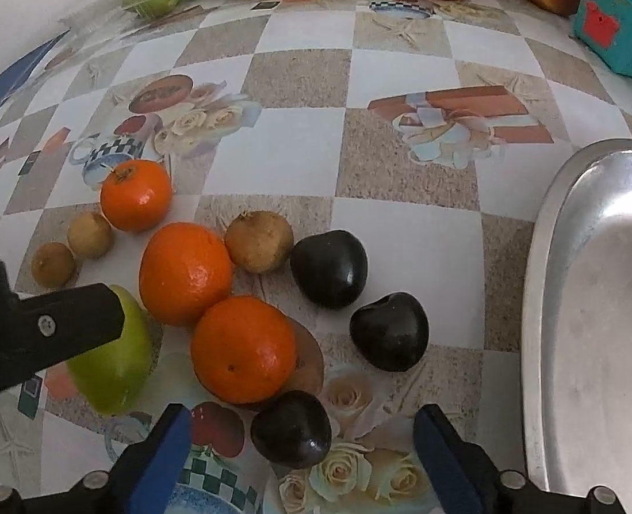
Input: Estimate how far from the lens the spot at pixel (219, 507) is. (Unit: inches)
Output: Close to 4.2 in.
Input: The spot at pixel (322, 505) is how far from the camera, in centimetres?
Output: I'd estimate 10.4 cm.
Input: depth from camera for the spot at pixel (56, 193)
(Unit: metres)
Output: Looks like 0.196 m.
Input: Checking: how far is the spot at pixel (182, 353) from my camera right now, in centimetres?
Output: Roughly 13.6 cm.
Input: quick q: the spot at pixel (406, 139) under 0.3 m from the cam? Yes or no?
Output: Yes.
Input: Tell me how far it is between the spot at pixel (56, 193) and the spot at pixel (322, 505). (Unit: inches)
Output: That's roughly 9.8 in.
